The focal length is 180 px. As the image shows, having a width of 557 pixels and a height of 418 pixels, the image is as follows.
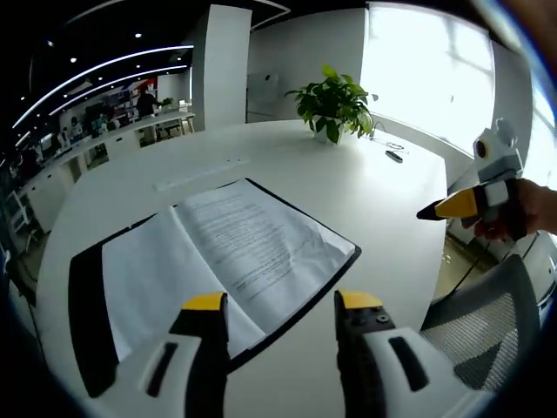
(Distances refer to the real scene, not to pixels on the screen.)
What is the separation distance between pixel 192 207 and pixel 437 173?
1085 mm

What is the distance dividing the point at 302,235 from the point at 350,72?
2.579m

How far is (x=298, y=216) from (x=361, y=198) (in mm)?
184

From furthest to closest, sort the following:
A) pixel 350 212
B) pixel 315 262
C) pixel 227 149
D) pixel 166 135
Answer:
pixel 166 135 > pixel 227 149 > pixel 350 212 > pixel 315 262

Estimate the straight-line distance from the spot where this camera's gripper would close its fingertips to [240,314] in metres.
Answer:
0.098

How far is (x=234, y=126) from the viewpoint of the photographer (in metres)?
1.023

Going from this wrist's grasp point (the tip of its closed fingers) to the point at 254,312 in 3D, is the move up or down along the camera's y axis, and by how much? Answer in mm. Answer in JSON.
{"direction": "down", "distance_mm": 57}

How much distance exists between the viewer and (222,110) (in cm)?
245.9

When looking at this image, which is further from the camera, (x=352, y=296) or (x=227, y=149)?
(x=227, y=149)

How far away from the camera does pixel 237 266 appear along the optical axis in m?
0.230

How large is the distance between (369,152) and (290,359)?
84.7cm

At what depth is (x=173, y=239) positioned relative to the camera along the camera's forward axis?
0.258 m

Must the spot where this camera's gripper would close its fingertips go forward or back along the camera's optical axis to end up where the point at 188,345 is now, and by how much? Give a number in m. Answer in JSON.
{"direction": "back", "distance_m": 0.067}

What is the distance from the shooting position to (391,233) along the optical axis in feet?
1.024

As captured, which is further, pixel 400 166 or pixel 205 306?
pixel 400 166

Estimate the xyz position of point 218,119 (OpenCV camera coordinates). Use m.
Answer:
(-0.981, -1.388, 2.497)

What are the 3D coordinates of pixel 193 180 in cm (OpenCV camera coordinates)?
(-22.8, -7.4, 43.7)

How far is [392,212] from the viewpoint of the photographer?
37.3cm

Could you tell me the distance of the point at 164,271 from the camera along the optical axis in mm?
211

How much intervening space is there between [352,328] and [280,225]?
0.244m

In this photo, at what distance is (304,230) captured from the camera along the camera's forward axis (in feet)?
0.964

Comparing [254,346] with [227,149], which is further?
[227,149]

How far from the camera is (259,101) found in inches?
119.97

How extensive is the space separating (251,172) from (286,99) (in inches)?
111.45

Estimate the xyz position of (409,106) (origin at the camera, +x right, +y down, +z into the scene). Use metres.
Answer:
(1.501, -1.197, 1.504)

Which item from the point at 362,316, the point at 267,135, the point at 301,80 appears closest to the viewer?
the point at 362,316

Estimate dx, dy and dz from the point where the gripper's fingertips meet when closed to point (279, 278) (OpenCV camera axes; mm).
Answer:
(-5, 28, 105)
